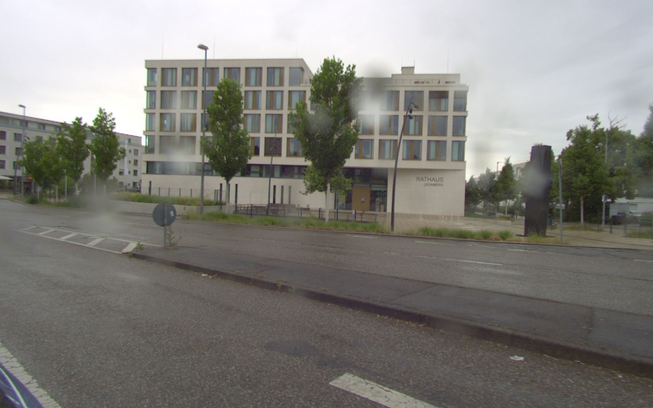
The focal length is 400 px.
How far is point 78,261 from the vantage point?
910 centimetres

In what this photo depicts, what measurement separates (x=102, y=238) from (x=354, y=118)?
11755 millimetres

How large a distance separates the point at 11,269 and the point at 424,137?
165ft

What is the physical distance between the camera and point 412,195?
2186 inches

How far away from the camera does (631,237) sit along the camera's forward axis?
22.3 m

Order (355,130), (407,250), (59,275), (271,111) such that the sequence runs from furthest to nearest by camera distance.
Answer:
(271,111)
(355,130)
(407,250)
(59,275)

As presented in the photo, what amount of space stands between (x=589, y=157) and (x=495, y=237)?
2112 cm

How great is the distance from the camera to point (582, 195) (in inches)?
1162

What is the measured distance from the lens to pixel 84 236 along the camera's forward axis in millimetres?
14532

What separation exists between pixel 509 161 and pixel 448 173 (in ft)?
25.1

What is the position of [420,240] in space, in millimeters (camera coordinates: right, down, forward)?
(3308, 1254, 14079)

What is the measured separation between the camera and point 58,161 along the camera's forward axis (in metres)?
37.3

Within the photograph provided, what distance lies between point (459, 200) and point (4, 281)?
51714 mm

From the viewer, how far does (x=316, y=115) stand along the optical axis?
19970mm

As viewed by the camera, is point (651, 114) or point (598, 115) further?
point (598, 115)

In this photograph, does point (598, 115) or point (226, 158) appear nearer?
point (226, 158)

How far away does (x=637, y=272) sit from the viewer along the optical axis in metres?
7.90

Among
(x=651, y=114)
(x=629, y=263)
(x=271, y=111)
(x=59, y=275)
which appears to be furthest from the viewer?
(x=271, y=111)

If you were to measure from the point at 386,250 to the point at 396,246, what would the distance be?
2.85 ft

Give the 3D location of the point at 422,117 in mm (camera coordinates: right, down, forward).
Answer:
(12965, -11354, 53687)

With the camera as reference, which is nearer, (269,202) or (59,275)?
(59,275)

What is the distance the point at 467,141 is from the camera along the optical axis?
173 feet

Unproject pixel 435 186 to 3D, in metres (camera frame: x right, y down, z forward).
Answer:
(14.84, -2.33, 54.33)
